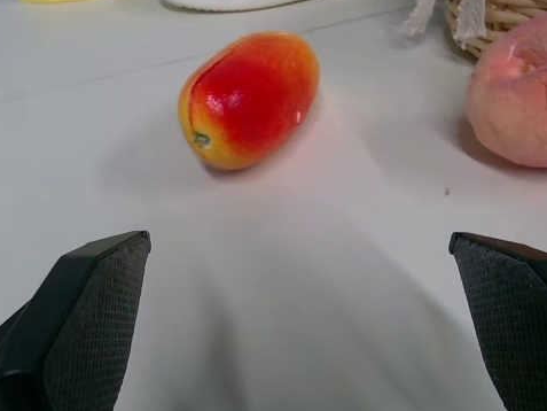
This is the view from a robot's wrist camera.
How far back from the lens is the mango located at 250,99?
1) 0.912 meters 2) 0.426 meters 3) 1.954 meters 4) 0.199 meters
4
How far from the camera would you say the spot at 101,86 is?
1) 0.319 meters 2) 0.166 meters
1
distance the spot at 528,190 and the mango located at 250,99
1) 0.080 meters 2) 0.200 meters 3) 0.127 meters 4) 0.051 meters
3
